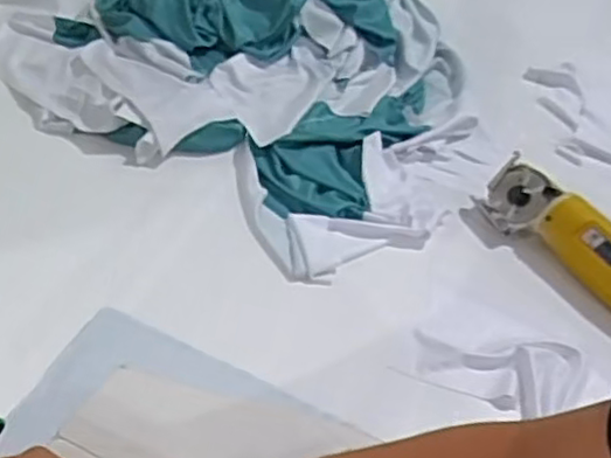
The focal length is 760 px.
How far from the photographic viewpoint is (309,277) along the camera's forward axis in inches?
30.97

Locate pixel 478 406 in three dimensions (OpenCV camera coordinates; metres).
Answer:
(0.157, 0.163, 0.713)

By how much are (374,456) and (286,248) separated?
14.85 inches

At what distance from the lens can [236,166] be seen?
2.943ft

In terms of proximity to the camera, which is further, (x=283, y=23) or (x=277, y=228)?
(x=283, y=23)

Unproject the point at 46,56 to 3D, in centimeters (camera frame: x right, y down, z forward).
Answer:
(-34.9, -23.2, 100.5)

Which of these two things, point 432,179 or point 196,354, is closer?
point 196,354

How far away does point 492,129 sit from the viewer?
3.402ft

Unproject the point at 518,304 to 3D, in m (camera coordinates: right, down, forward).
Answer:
(0.222, 0.081, 0.832)

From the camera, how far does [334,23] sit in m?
1.063

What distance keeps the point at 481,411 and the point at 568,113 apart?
56.9 cm

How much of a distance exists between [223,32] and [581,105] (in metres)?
0.519

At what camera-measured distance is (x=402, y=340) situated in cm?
75.4

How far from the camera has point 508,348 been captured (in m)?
0.761

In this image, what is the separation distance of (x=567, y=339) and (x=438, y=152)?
0.298 m

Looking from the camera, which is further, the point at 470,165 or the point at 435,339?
the point at 470,165

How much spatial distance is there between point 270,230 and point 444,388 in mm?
244

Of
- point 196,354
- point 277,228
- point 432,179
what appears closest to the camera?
point 196,354

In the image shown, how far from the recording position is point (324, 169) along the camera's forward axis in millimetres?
903

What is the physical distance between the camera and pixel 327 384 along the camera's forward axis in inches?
27.75

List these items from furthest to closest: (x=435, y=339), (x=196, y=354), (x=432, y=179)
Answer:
(x=432, y=179) > (x=435, y=339) > (x=196, y=354)

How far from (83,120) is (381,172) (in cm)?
35.9

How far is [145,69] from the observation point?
0.967m
